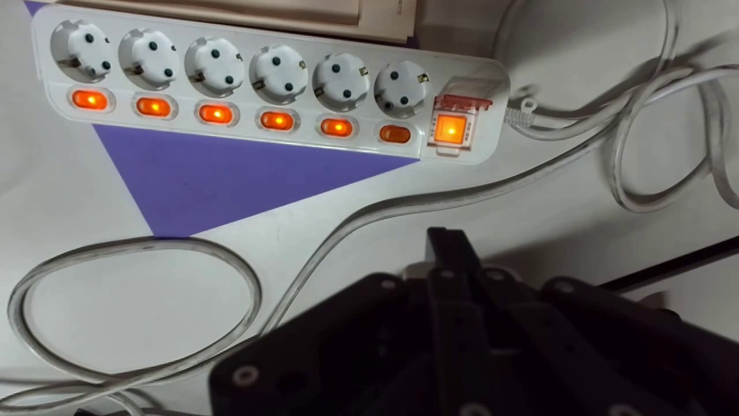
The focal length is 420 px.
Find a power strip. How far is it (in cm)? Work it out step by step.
Location: (350, 96)
Endpoints: (36, 58), (502, 118)
Size in pixels = √((502 - 36)² + (118 - 58)²) = 470 px
Physical size ≈ 31.3 cm
Depth = focal length × physical size / size in pixels = 420 × 31.3 / 470 = 28.0 cm
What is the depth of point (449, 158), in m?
0.310
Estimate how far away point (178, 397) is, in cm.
42.8
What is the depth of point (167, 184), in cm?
35.0
